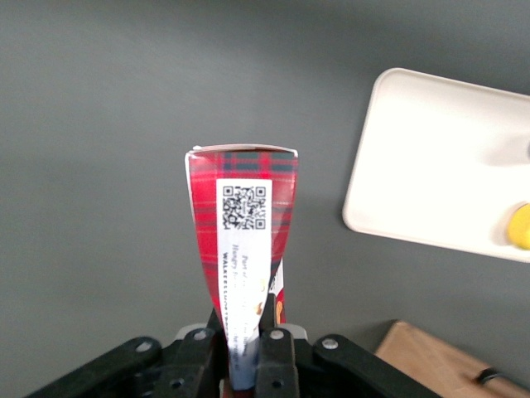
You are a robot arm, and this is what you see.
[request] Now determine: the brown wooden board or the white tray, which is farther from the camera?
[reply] white tray
